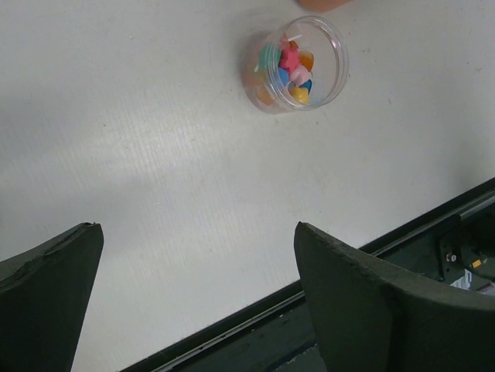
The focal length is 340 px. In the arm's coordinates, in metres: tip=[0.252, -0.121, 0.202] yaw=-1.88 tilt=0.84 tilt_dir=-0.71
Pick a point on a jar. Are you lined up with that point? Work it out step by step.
Jar: at (309, 36)
Where the gripper would land, going straight down: (121, 186)
Error right in the picture: about 0.184 m
Error up in the picture: about 0.148 m
Picture right, in the arm's axes = (cos(yaw), sin(yaw)) = (cos(-1.88), sin(-1.88)) = (-0.304, -0.953)
Picture up, in the arm's axes = (-sin(yaw), cos(yaw)) = (0.953, -0.304)
Move = error right * picture right + error up * picture up = 0.184 * (-0.304, -0.953) + 0.148 * (0.953, -0.304) = (0.085, -0.220) m
New position = tip + move = (0.252, -0.121) + (0.085, -0.220) = (0.337, -0.341) m
Length of the move = sqrt(0.085^2 + (-0.220)^2) = 0.236 m
Lined up (within 0.02 m)? 0.236 >= 0.02, so no
